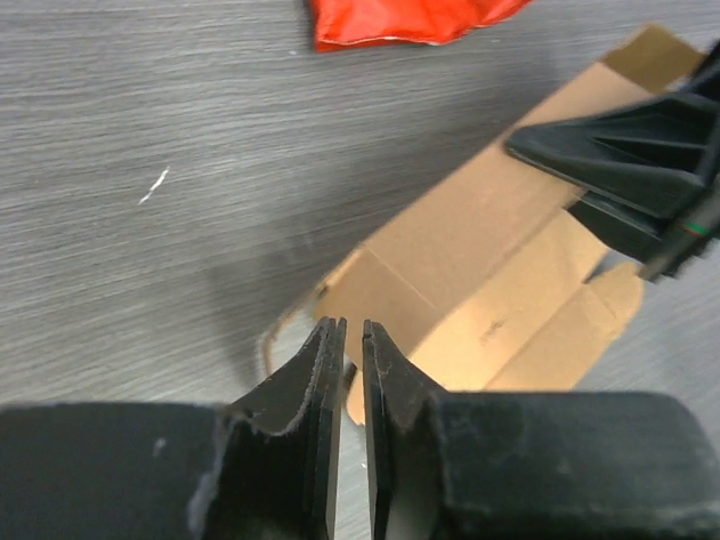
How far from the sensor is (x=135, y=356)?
23.9cm

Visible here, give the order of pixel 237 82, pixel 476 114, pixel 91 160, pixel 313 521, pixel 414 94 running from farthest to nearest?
pixel 476 114 → pixel 414 94 → pixel 237 82 → pixel 91 160 → pixel 313 521

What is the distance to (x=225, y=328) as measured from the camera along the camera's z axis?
10.11 inches

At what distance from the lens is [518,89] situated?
0.334 m

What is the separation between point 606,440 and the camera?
3.2cm

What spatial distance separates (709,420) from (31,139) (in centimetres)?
59.9

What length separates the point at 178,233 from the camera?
245 millimetres

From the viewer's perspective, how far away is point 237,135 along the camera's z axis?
0.256 meters

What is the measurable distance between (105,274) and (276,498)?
219mm

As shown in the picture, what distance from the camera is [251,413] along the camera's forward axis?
72 millimetres

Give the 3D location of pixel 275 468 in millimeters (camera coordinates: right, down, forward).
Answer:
(-9, 22, 49)

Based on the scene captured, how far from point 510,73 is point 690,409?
1.205ft

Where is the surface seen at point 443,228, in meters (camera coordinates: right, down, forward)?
(0.036, -0.018, 0.194)

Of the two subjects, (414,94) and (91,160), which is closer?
(91,160)

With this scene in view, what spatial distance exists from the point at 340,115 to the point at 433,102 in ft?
0.228

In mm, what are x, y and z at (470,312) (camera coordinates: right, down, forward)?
(80, 31, 325)

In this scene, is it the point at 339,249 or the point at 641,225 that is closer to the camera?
the point at 641,225

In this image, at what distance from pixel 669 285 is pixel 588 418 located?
1.530 ft

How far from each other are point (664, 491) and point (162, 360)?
25.2 cm

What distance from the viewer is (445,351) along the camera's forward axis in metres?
0.317

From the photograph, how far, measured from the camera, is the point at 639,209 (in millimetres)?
192

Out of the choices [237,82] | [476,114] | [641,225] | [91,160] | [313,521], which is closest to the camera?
[313,521]

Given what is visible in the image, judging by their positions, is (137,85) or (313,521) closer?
(313,521)
